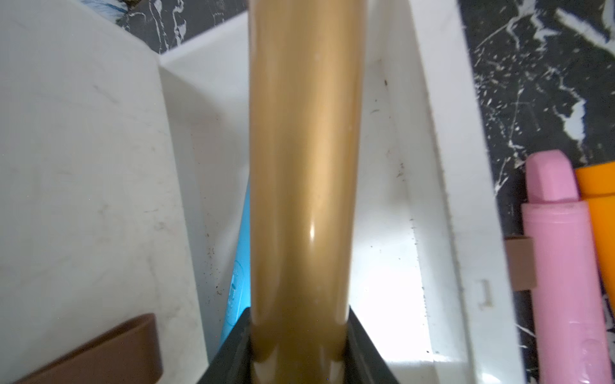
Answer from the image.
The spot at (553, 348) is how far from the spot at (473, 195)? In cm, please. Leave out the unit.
18
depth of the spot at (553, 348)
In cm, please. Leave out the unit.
16
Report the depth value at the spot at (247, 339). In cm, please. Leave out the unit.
7
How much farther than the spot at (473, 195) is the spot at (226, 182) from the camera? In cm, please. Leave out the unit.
10
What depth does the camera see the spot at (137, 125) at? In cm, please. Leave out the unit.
9
